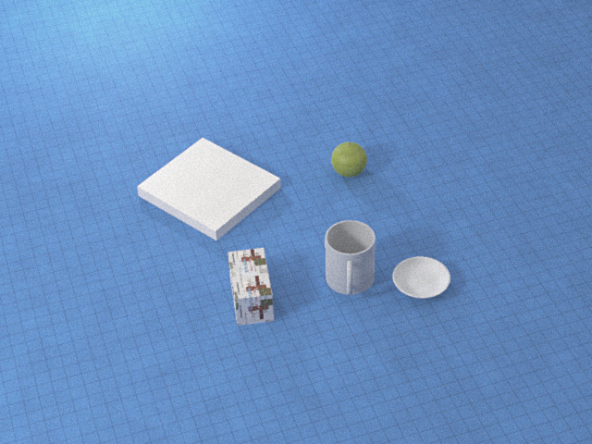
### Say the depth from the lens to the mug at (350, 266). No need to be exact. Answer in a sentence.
Along the camera's viewing axis, the mug at (350, 266) is 2.2 m out.

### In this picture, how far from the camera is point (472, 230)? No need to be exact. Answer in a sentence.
The camera sees point (472, 230) at a depth of 2.4 m.

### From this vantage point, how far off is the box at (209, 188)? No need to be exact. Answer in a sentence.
The camera is separated from the box at (209, 188) by 2.5 m.

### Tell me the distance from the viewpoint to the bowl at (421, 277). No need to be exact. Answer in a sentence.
The bowl at (421, 277) lies at roughly 2.3 m from the camera.

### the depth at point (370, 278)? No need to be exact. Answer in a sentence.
Relative to the camera, point (370, 278) sits at a depth of 2.3 m.

